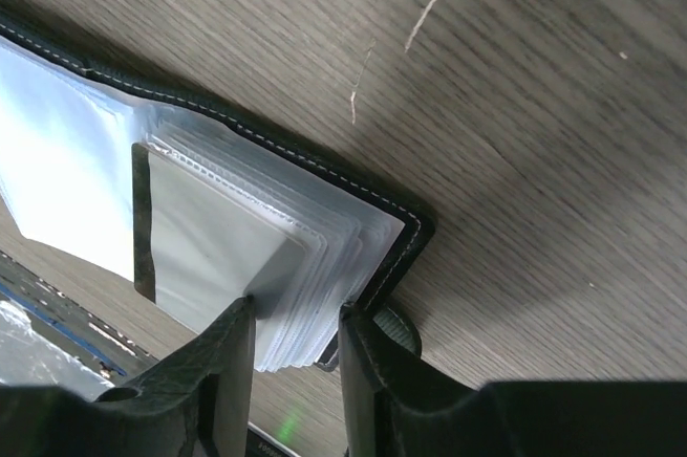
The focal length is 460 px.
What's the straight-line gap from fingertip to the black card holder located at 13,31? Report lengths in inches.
Roughly 4.4 inches.
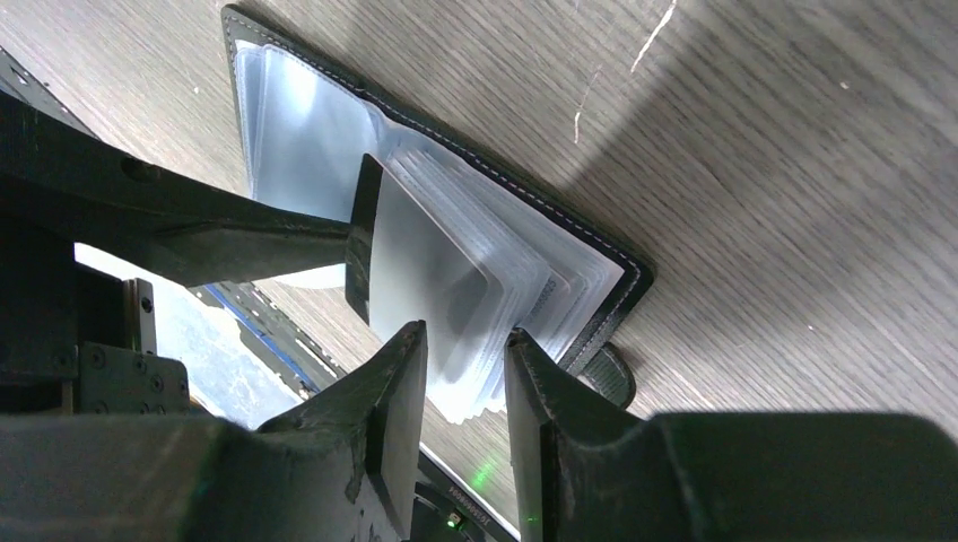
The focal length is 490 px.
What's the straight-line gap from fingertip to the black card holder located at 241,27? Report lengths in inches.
Roughly 4.9 inches.
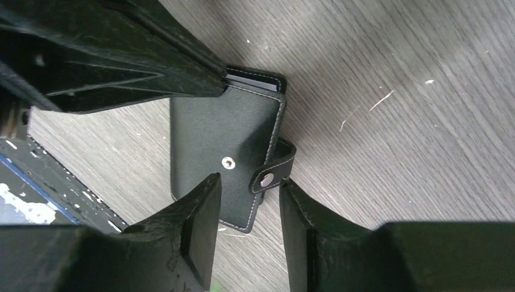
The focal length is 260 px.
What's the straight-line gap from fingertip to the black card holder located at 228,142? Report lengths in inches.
Roughly 1.1 inches.
